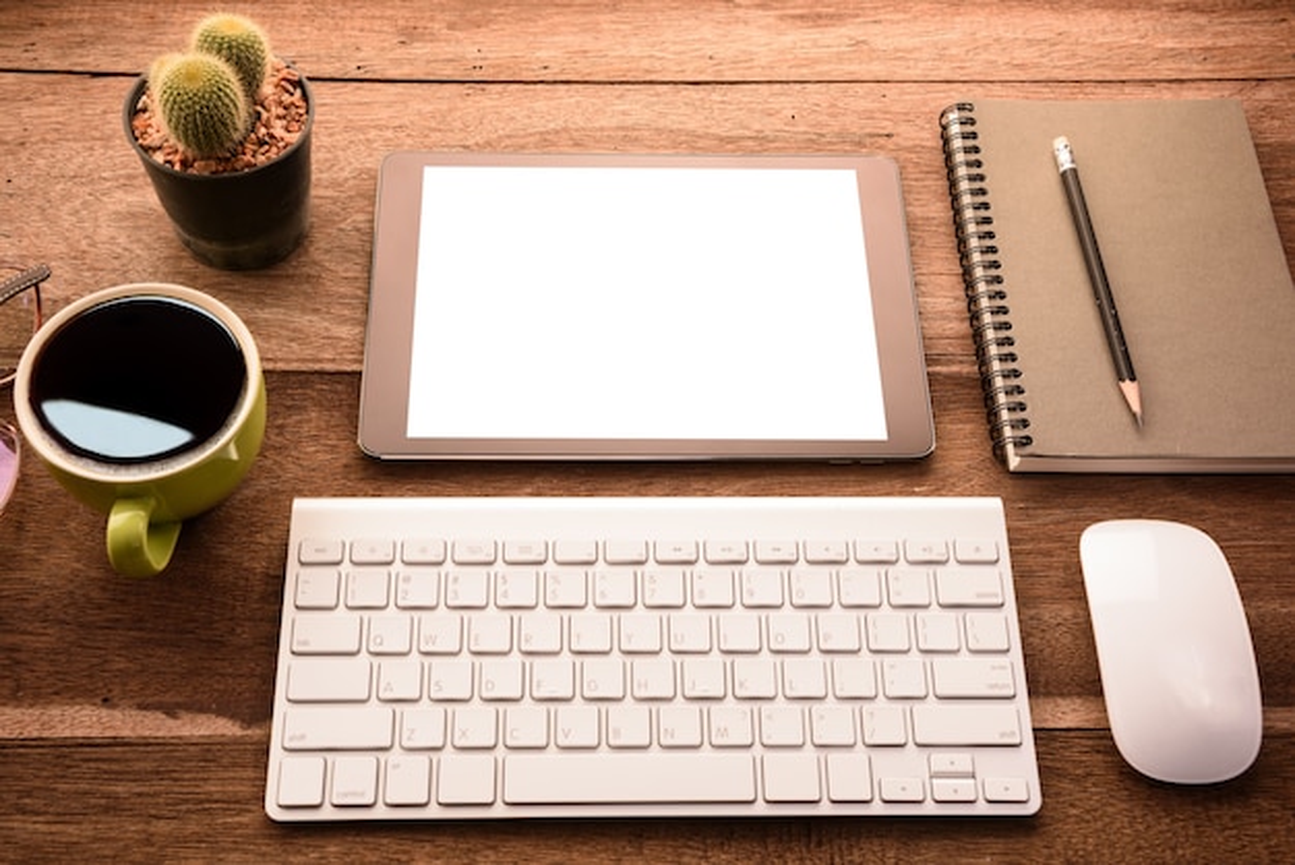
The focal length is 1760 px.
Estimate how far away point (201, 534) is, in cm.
69.4
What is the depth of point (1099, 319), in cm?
73.7
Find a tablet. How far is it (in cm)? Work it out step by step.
Location: (642, 309)
Endpoints: (369, 309), (915, 313)
Apparent size = √((915 - 369)² + (313 - 309)²) = 546 px
Actual size ≈ 22.8 cm
Distance from the camera = focal length · actual size / apparent size = 1760 · 22.8 / 546 = 73.5 cm
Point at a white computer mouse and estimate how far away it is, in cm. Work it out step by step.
Location: (1171, 650)
Endpoints: (1134, 520), (1211, 781)
Apparent size = √((1211 - 1134)² + (781 - 520)²) = 272 px
Actual size ≈ 10.2 cm
Distance from the camera = focal length · actual size / apparent size = 1760 · 10.2 / 272 = 66.0 cm
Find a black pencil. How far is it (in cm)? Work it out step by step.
Location: (1097, 276)
Endpoints: (1060, 137), (1140, 425)
Apparent size = √((1140 - 1060)² + (425 - 137)²) = 299 px
Actual size ≈ 12.5 cm
Distance from the camera = focal length · actual size / apparent size = 1760 · 12.5 / 299 = 73.6 cm
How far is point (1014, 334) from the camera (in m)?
0.73
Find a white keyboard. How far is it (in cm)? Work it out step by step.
Location: (650, 661)
Endpoints: (278, 661), (1016, 654)
Apparent size = √((1016 - 278)² + (661 - 654)²) = 738 px
Actual size ≈ 28.0 cm
Distance from the camera = focal length · actual size / apparent size = 1760 · 28.0 / 738 = 66.8 cm
